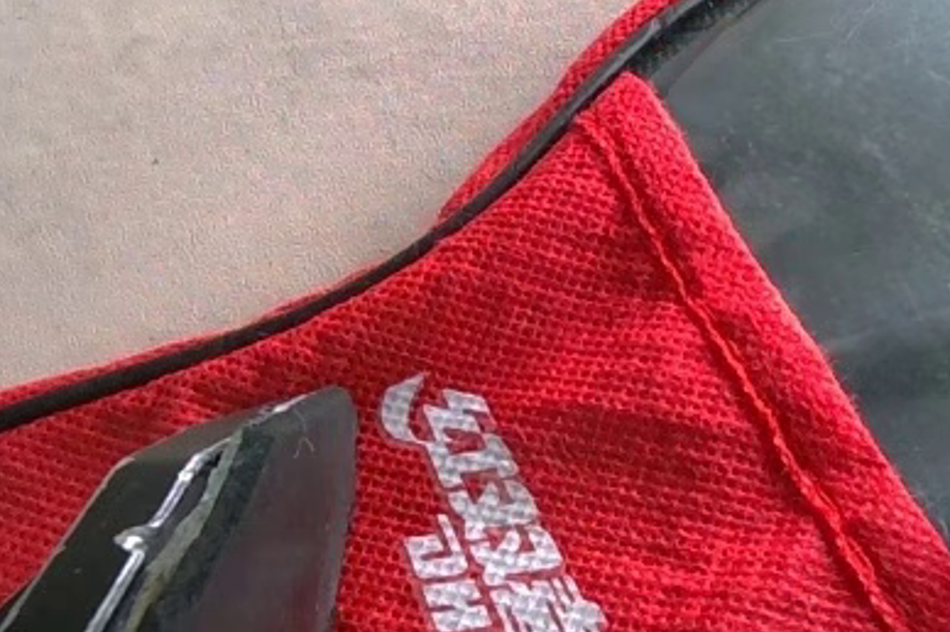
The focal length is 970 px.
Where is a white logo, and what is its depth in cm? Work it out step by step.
Location: (488, 547)
Edges: (408, 556), (538, 513)
Size in the image = sqrt((538 - 408)^2 + (556 - 513)^2) = 137 px
Actual size: about 1.4 cm
Distance = focal length * actual size / size in the image = 970 * 1.4 / 137 = 9.9 cm
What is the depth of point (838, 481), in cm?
9.7
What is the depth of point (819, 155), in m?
0.10
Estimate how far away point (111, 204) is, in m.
0.12
